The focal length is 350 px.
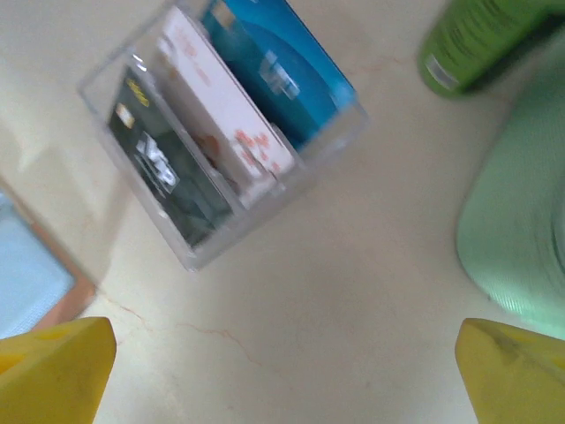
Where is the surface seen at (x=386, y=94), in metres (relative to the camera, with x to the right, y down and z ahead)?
(0.064, -0.071, 0.209)

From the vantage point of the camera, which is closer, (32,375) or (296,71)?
(32,375)

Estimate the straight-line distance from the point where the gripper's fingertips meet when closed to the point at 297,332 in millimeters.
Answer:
111

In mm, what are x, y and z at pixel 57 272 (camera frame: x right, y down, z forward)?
(-128, 35, 198)

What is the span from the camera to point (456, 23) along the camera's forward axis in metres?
0.161

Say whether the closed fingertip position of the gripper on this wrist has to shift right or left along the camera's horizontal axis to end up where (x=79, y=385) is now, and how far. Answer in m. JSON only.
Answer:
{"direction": "left", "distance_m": 0.048}

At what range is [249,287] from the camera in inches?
7.95

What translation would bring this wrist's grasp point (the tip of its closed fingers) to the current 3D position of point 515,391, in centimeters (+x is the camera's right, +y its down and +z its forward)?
(4.7, 0.4, -2.2)

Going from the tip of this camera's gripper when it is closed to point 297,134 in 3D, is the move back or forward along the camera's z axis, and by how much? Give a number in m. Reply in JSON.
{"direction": "forward", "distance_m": 0.069}

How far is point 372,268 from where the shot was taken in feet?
0.657

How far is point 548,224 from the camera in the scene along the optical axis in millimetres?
131

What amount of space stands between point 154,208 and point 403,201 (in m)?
0.148

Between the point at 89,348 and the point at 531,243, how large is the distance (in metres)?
0.160

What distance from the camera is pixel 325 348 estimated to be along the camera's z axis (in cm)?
19.7

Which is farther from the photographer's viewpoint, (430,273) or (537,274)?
(430,273)

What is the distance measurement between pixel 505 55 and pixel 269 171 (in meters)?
0.118

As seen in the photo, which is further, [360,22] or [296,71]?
[360,22]

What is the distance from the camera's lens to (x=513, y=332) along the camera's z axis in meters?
0.081

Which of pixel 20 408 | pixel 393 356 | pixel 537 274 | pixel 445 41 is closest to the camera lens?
pixel 20 408

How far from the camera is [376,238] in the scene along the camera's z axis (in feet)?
0.662

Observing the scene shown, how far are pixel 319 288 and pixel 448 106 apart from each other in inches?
5.23

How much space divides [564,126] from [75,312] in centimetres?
25.8

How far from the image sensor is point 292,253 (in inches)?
7.98

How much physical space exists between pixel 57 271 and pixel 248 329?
0.115 m

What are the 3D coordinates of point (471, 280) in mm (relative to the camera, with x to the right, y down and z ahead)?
(110, 39, 197)

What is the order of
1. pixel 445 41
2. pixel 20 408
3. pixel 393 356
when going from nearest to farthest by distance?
pixel 20 408
pixel 445 41
pixel 393 356

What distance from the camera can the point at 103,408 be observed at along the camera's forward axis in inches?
7.84
